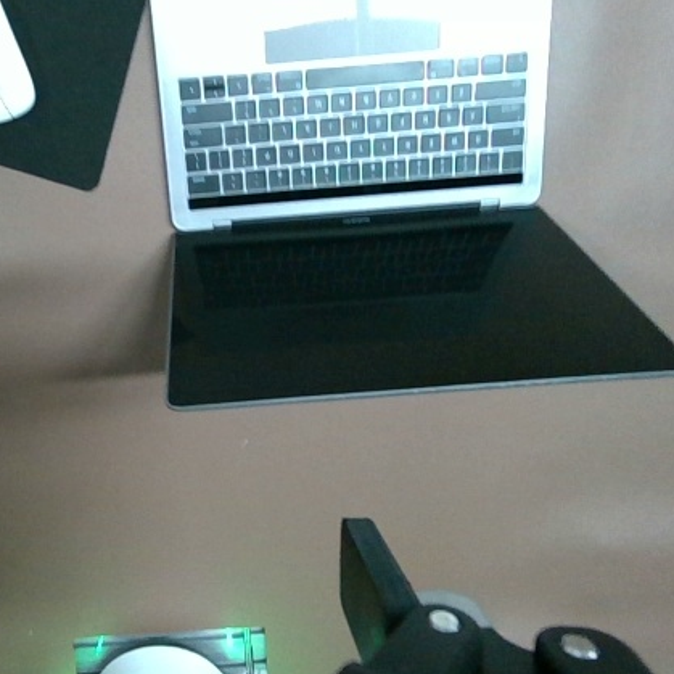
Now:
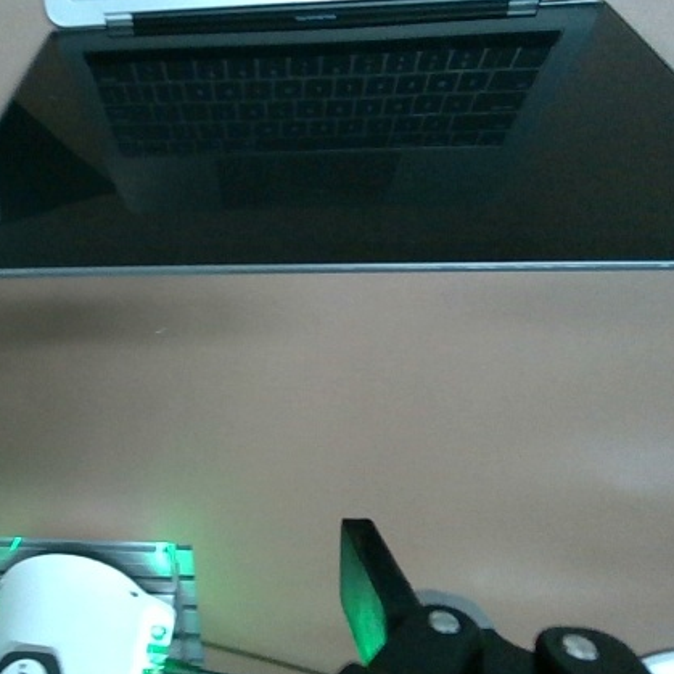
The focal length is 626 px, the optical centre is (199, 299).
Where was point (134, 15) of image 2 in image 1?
[233, 222]
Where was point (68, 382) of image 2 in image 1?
[167, 490]
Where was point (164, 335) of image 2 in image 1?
[247, 447]
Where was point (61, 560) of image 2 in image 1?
[152, 652]
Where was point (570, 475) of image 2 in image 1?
[562, 538]
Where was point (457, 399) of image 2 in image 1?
[471, 482]
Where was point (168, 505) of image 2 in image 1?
[246, 593]
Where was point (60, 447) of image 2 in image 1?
[157, 548]
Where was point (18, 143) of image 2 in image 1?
[192, 320]
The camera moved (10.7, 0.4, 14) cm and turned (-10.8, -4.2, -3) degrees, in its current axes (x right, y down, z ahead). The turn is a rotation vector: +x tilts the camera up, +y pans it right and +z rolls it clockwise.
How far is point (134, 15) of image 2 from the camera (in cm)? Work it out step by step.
In image 1: (233, 222)
Lens distortion: small
Corrected for the turn = (233, 222) rotated by (10.8, 4.2, 3) degrees = (289, 100)
Disparity in x = 289 - 134 = 155 px
Pixels from centre = 289 - 199 = 90 px
Depth = (focal length * move right - pixels from centre * move ahead) / disparity = (626 * 10.7 - 90 * 14) / 155 = (6698.2 - 1260) / 155 = 5438.2 / 155 = 35.1 cm
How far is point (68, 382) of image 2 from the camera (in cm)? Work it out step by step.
In image 1: (167, 490)
Lens distortion: small
Corrected for the turn = (167, 490) rotated by (10.8, 4.2, 3) degrees = (207, 366)
Disparity in x = 207 - 68 = 139 px
Pixels from centre = 207 - 199 = 8 px
Depth = (focal length * move right - pixels from centre * move ahead) / disparity = (626 * 10.7 - 8 * 14) / 139 = (6698.2 - 112) / 139 = 6586.2 / 139 = 47.4 cm
